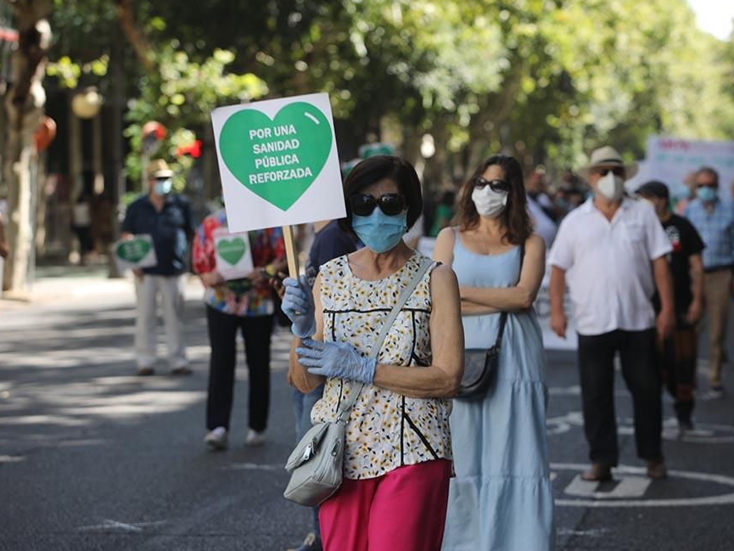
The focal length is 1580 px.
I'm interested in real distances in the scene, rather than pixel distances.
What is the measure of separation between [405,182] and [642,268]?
429 centimetres

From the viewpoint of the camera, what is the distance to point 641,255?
344 inches

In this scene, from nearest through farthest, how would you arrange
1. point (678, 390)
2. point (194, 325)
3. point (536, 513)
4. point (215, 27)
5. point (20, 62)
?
point (536, 513) → point (678, 390) → point (194, 325) → point (20, 62) → point (215, 27)

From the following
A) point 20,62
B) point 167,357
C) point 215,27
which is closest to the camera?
point 167,357

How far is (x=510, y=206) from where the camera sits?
6994mm

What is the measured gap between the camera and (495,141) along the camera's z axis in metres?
58.5

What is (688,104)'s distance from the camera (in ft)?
256

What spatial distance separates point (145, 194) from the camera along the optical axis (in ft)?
48.3

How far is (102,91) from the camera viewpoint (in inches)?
1393

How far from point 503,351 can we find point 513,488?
600 mm

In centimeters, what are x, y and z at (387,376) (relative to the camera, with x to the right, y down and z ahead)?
(6, 28, 445)

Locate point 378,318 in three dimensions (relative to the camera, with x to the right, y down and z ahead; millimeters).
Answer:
(34, 124, 4532)

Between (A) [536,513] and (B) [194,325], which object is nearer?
(A) [536,513]

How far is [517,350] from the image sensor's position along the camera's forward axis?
6.80m

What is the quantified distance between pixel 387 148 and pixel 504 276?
338cm

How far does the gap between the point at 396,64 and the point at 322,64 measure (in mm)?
3765

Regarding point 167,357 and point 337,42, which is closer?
point 167,357

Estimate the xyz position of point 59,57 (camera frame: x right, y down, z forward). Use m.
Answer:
(-6.35, -4.51, 32.84)

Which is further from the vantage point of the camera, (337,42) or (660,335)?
(337,42)

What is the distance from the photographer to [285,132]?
16.5 feet

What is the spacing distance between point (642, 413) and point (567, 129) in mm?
55062

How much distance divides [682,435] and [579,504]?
9.16 ft

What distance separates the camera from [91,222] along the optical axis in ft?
120
